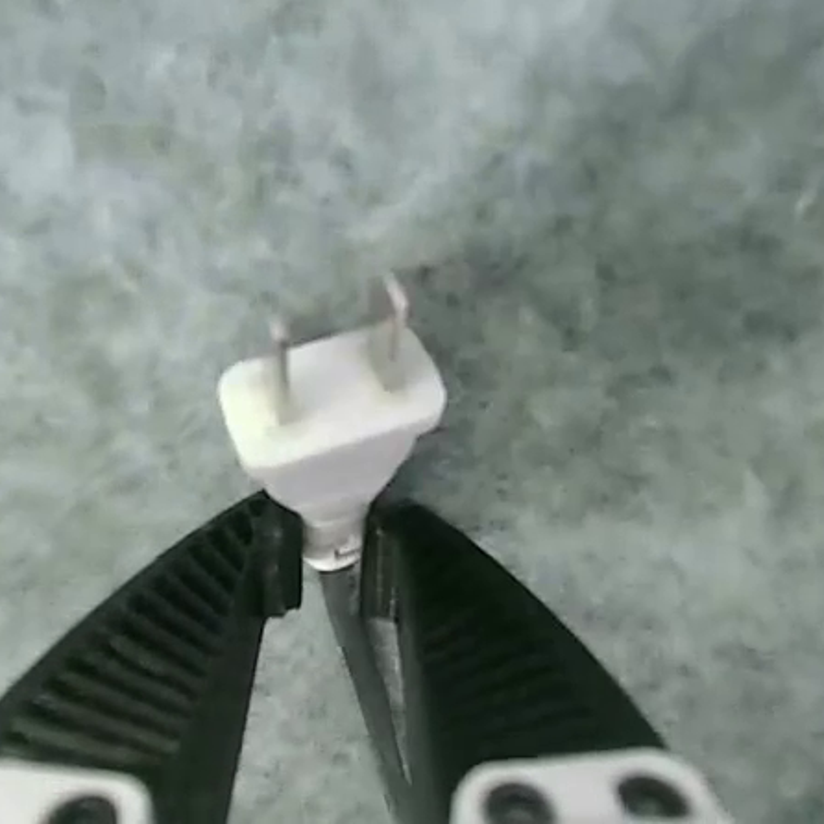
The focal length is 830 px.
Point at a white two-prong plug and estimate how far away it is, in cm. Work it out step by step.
Position in the image: (333, 409)
Endpoints: (249, 473), (444, 385)
Size in the image = √((444 − 249)² + (473 − 385)²) = 214 px
Physical size ≈ 2.4 cm
Depth = focal length × physical size ÷ size in the image = 830 × 2.4 ÷ 214 = 9.3 cm
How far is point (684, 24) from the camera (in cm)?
7.3
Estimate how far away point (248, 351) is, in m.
0.102
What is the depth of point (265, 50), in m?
0.079
